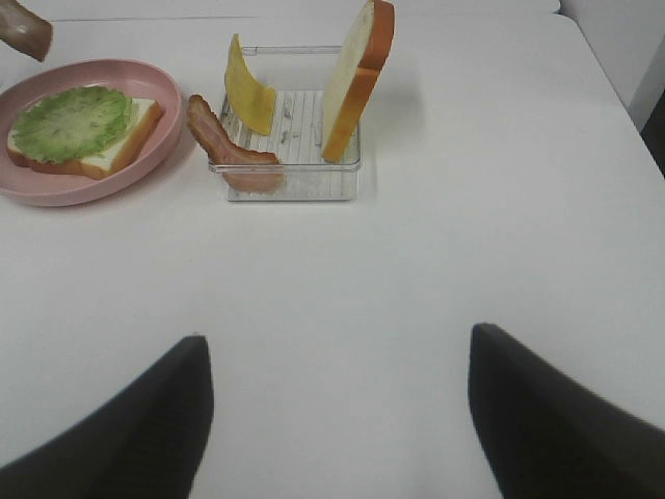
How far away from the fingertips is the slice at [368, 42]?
333 mm
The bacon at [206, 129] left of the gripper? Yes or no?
Yes
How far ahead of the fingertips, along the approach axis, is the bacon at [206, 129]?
338 mm
